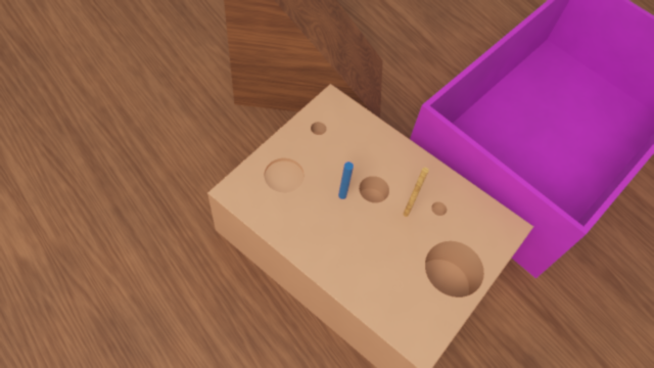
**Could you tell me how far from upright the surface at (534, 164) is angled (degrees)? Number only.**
90

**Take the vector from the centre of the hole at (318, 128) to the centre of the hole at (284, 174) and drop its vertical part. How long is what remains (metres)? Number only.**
0.05

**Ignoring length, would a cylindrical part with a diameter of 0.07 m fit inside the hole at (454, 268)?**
no

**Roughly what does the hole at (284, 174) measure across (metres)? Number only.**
0.03

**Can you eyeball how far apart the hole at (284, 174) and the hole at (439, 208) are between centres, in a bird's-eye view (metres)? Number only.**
0.11

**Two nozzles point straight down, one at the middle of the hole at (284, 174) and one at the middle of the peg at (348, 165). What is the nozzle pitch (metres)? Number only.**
0.04

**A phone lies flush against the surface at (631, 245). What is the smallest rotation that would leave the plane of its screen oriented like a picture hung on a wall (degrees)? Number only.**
90

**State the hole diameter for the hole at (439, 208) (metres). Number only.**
0.01

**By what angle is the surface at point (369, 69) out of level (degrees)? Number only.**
53

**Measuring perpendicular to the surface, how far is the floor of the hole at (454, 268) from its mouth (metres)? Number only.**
0.03

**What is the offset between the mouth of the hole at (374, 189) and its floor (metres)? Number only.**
0.02

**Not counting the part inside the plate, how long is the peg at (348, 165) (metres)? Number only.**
0.04

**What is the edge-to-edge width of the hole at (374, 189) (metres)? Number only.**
0.02

